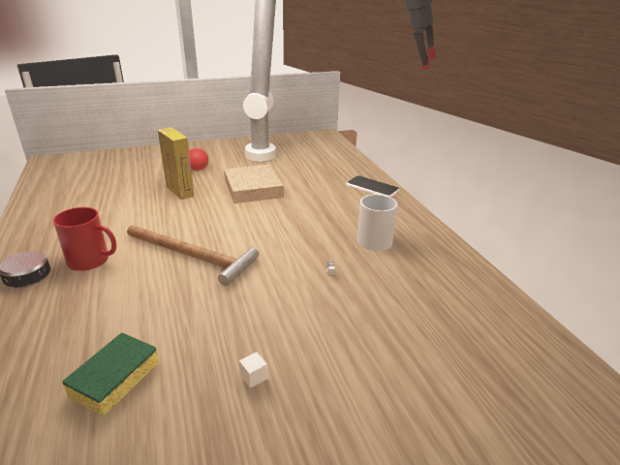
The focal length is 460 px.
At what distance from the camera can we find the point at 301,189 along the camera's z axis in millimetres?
1287

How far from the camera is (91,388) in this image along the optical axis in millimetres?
648

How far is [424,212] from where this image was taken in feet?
3.887

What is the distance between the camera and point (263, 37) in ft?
4.174

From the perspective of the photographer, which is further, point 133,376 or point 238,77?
point 238,77

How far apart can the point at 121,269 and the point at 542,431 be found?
0.796 metres

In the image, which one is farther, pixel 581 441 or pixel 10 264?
pixel 10 264

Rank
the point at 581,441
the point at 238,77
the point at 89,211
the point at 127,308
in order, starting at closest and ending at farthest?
the point at 581,441, the point at 127,308, the point at 89,211, the point at 238,77

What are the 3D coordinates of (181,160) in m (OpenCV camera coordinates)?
(-0.324, -0.182, 1.169)

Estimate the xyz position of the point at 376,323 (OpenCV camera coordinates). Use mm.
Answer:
(118, 162, 825)

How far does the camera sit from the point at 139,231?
1.032 metres

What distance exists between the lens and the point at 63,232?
2.933ft

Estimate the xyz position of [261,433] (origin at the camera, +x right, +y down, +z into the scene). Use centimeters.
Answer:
(-6.7, 27.4, 63.1)

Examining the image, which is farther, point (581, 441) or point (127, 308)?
point (127, 308)

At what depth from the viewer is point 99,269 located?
945 millimetres

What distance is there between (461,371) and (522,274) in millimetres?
1630

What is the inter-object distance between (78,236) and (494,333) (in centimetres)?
79.6

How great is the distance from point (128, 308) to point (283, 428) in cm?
38.4

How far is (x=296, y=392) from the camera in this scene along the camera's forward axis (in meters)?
0.690

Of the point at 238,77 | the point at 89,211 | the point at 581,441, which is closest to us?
the point at 581,441

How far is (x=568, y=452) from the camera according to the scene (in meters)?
0.615

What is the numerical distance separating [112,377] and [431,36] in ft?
3.681

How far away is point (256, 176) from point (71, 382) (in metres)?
0.736
